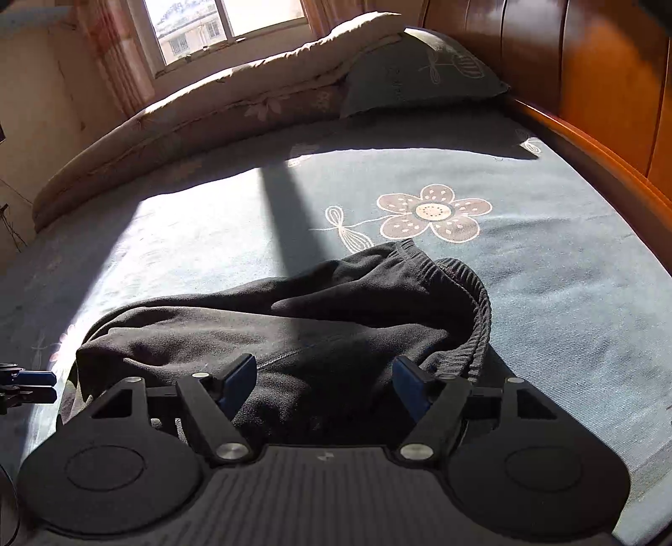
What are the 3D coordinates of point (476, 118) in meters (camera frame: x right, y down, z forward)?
(0.320, -0.362, 0.538)

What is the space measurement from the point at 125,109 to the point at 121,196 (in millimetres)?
1848

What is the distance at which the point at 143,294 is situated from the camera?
0.386 m

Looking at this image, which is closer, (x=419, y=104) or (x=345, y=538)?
(x=345, y=538)

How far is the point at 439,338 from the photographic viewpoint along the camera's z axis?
7.70 inches

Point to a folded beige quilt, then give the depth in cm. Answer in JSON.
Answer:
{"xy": [209, 109], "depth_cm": 74.0}

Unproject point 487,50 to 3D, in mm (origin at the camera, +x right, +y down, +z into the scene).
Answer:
(369, -540, 482)

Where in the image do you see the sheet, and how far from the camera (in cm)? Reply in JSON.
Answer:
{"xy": [546, 273], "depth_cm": 25.1}

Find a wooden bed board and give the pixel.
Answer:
[596, 84]

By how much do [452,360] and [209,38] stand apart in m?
2.569

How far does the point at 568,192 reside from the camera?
12.59 inches

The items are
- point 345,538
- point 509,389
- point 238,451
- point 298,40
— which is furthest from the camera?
point 298,40

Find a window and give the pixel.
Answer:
(219, 25)

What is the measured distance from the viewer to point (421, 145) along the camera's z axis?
497 millimetres

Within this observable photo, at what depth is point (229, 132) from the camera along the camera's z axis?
2.506 feet

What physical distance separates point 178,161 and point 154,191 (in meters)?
0.182

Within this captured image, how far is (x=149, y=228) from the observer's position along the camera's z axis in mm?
538

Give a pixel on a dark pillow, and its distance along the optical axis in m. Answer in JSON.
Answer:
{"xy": [424, 71], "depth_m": 0.535}

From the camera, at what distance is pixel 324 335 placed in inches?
8.78

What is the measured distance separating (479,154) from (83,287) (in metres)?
0.736

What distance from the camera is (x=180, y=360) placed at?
0.206 metres

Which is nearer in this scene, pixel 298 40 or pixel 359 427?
pixel 359 427
